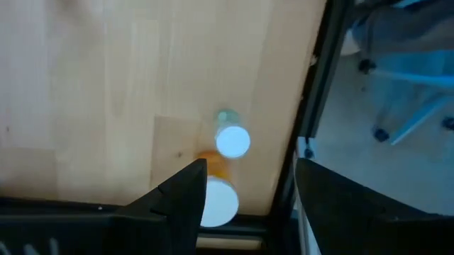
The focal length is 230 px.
**Determine how far the end effector tips are from the white cap at pixel 221,198. (Unit: inches) Roughly is fine. Say it as you would aloud.**
Four inches

